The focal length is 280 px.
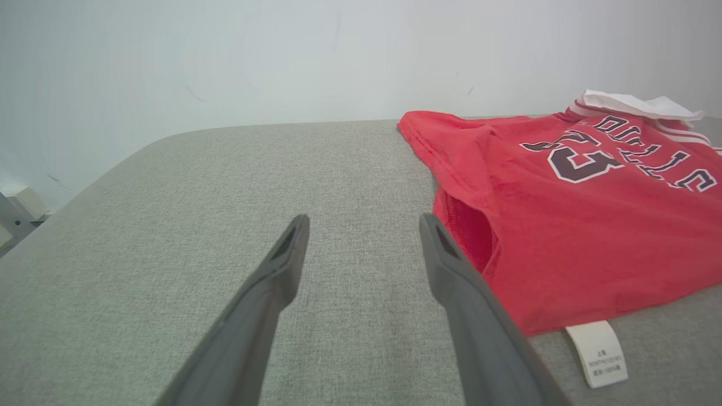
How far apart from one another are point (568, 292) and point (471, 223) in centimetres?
7.5

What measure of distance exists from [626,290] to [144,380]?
11.74 inches

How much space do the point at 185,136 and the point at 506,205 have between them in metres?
0.458

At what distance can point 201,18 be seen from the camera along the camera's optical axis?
0.487 m

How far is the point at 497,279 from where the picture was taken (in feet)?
0.594

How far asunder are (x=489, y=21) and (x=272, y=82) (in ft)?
1.458

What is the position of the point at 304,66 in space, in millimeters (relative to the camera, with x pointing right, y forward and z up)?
(-114, 545, 302)

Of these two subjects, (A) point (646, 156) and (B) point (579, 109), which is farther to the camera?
(B) point (579, 109)

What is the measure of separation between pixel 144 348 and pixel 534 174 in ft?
1.088

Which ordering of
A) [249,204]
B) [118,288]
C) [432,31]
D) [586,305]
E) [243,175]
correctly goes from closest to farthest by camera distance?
[586,305] < [118,288] < [249,204] < [243,175] < [432,31]

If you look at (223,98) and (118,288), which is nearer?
(118,288)

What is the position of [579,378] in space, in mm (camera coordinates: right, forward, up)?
(120, 144, -89)

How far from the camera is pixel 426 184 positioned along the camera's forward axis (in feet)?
0.864

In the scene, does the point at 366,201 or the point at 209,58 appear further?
the point at 209,58

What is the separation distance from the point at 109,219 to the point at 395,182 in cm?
27.9

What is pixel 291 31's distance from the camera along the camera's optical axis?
1.672ft

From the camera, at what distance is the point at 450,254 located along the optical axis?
0.283 ft

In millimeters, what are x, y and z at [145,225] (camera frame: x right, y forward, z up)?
(-194, 240, -8)

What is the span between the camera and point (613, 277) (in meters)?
0.179

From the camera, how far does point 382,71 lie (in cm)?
55.9

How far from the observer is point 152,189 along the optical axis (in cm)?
28.9

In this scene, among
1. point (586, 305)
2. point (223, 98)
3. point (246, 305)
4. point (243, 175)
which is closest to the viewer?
point (246, 305)

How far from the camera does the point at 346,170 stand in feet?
0.948
